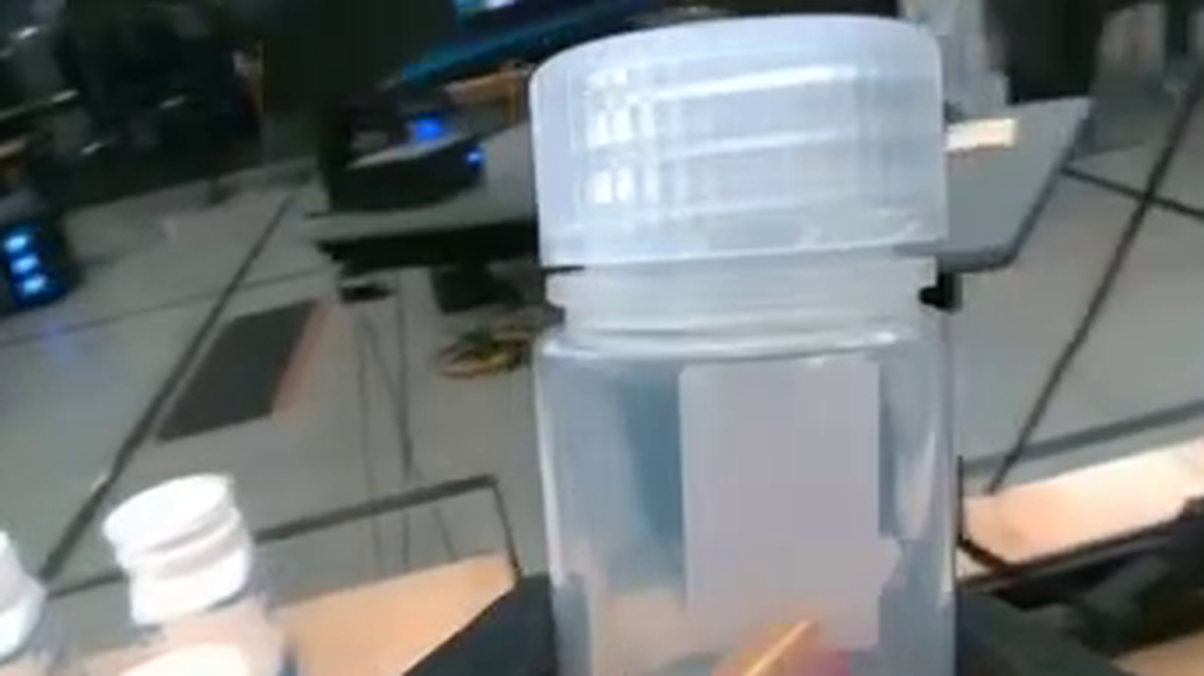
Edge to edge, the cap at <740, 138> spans 15 millimetres.
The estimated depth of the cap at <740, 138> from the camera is 75 millimetres.
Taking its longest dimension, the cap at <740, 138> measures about 29 millimetres.
